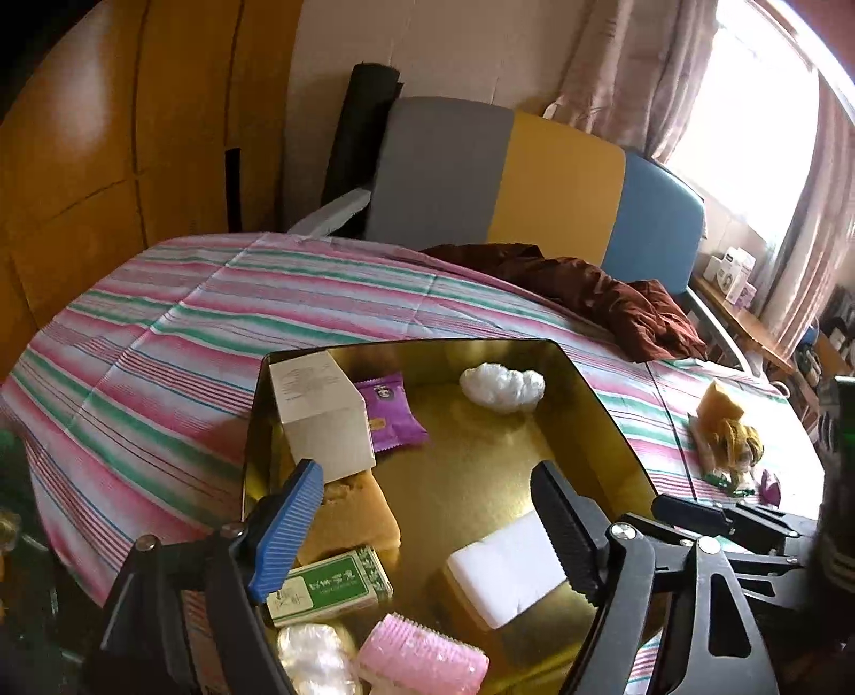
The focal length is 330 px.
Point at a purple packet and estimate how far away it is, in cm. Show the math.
Pixel: (393, 425)
Endpoints: (381, 377), (401, 445)
Span in pixels = sqrt((401 - 381)^2 + (445 - 377)^2) = 71 px
Physical span: about 5.9 cm
Distance from the camera = focal length * physical span / span in pixels = 330 * 5.9 / 71 = 27.4 cm
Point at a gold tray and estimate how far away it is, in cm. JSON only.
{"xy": [452, 491], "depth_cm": 23.7}
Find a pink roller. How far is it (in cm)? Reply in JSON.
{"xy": [402, 657], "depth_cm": 11.8}
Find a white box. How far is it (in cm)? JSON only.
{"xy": [321, 409], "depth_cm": 17.6}
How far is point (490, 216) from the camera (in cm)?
86.9
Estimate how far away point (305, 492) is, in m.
0.10
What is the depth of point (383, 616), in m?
0.16
